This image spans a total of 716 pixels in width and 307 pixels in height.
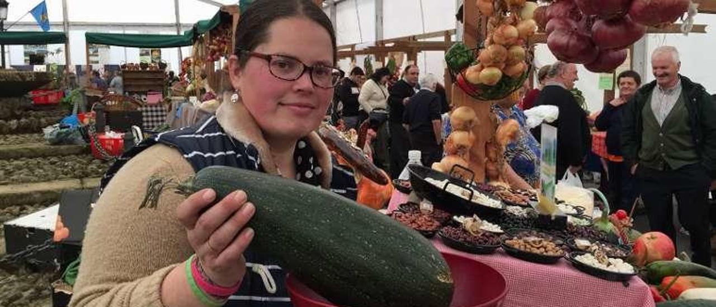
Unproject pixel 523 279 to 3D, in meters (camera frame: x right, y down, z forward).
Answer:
(0.60, 0.45, 2.05)

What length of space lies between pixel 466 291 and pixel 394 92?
23.8 feet

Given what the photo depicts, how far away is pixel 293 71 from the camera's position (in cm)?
127

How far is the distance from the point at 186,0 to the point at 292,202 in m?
28.0

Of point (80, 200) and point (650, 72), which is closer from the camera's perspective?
point (80, 200)

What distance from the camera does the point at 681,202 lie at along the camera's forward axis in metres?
4.94

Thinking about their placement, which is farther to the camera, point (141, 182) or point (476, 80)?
point (476, 80)

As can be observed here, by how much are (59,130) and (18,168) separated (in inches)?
41.7

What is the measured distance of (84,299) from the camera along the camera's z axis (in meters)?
1.04

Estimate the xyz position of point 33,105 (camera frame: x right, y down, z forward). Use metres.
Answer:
(-6.55, -0.97, 11.50)

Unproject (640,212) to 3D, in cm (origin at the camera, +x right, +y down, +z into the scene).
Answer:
(359, 75, 724)

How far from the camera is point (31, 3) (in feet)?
77.3

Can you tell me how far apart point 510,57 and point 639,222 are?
4554 millimetres

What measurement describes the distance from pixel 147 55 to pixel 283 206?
25.7 m

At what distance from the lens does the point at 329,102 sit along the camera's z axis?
4.62ft

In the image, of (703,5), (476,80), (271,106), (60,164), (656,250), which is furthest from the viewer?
(60,164)

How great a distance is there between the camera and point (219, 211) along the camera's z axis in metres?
0.87

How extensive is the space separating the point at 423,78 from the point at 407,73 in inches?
45.3

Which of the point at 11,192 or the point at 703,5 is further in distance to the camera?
the point at 11,192

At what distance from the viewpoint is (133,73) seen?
15953 millimetres

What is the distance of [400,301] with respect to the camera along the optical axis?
40.9 inches

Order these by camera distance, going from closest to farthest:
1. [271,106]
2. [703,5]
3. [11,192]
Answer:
[271,106] < [703,5] < [11,192]

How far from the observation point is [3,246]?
5215mm
